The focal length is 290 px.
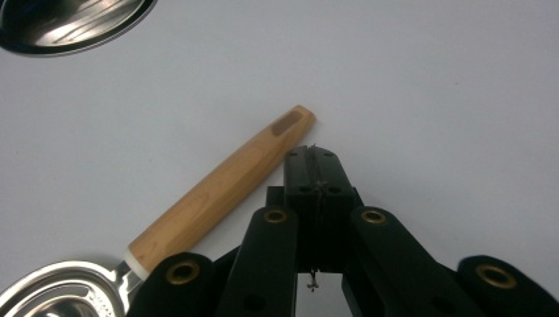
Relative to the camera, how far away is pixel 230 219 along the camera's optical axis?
15.2cm

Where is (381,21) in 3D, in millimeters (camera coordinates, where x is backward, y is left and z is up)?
(-225, -81, 107)

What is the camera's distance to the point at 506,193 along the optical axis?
15.3 cm

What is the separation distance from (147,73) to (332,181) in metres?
0.182

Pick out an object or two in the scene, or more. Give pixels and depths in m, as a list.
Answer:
- scoop [224, 178]: 0.144 m

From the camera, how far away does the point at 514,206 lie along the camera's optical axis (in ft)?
0.491

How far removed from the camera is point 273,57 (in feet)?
0.694

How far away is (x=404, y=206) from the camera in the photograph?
15.3 cm

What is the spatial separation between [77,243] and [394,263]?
0.534 ft

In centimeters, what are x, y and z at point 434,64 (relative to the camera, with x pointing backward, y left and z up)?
(-20.0, -10.9, 6.6)

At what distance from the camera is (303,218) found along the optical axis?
8.0 centimetres

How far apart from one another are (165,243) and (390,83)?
0.168 m

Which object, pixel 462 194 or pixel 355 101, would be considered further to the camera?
pixel 355 101

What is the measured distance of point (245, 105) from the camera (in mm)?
191

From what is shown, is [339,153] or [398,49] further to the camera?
[398,49]

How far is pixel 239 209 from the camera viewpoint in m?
0.155

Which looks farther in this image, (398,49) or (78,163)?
(398,49)

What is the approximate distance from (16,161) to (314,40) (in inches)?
8.51
